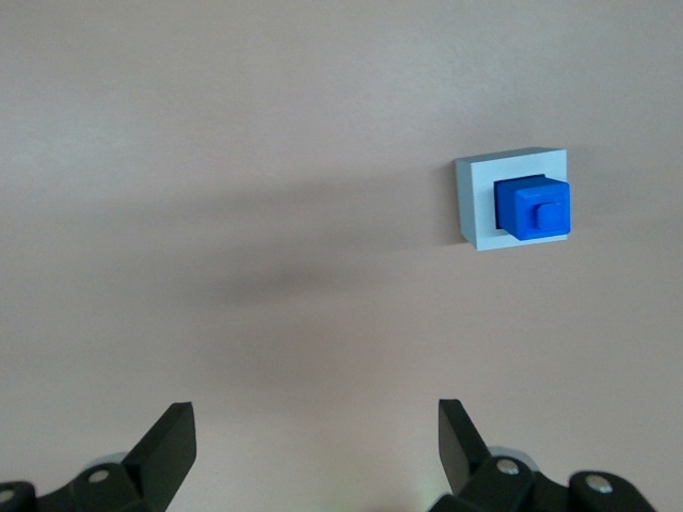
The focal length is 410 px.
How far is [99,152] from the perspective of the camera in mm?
488

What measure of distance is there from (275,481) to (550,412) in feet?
1.335

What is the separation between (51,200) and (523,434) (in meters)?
0.694

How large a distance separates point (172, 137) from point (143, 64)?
0.271ft

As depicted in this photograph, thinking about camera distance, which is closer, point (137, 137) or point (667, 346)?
point (137, 137)

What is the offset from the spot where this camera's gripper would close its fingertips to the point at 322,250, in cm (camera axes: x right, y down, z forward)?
(-1.9, -6.1, 35.4)

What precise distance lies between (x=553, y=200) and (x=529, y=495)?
1.027 feet

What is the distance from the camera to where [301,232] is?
0.504 metres

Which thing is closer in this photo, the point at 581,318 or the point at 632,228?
the point at 632,228

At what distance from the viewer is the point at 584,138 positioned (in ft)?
1.498

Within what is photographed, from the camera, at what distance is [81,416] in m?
0.596

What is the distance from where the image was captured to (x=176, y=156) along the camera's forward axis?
1.590 ft

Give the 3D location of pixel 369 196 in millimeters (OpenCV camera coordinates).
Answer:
(28, -71, 488)

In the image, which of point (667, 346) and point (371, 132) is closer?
point (371, 132)

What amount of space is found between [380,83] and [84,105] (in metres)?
0.342

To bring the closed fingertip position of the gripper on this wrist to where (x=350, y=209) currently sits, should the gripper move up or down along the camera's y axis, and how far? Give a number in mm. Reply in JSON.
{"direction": "up", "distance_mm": 110}

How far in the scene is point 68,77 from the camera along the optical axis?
465mm

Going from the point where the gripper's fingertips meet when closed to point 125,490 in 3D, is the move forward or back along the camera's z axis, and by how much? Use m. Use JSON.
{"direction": "back", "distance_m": 0.053}

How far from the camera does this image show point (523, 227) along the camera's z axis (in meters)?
0.361

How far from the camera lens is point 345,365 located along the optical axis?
1.809 ft

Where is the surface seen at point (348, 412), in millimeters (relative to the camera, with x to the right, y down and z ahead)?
(3, 217, 572)

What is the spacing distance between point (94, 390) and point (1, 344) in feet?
0.460

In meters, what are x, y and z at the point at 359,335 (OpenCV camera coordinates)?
(0.017, 0.103, 0.538)

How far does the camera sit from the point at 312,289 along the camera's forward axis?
0.524 metres

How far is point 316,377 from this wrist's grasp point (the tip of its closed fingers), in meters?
0.419
